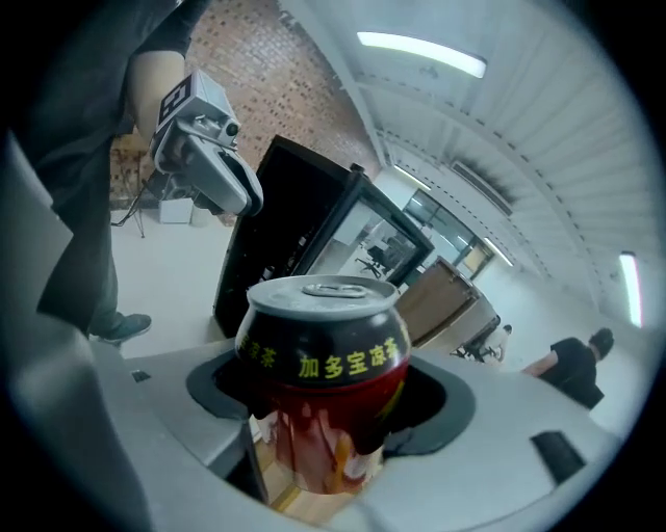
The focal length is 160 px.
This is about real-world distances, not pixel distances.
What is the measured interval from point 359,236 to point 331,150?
9.868 feet

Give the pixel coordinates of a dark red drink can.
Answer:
(322, 352)

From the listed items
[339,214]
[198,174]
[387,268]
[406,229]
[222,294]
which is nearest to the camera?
[198,174]

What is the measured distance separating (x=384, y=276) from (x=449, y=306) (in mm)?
1001

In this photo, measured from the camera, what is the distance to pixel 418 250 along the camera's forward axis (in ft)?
1.636

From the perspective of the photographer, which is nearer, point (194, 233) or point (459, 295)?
point (459, 295)

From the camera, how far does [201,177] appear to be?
12.3cm

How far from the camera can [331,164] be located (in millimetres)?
363

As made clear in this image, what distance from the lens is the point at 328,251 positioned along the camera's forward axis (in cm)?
40.5

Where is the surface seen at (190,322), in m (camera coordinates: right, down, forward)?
(-0.839, 0.375, 0.724)

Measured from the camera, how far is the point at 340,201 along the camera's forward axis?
31.5cm

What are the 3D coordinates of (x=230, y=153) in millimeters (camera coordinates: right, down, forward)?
(-141, -153, 174)

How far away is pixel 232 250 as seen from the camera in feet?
2.101

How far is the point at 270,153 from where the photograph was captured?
46.8cm

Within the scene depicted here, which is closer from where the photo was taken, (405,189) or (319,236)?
(319,236)

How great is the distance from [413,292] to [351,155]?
3.235m

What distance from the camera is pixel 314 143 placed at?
2265 mm

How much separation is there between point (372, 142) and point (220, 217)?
12.332 ft
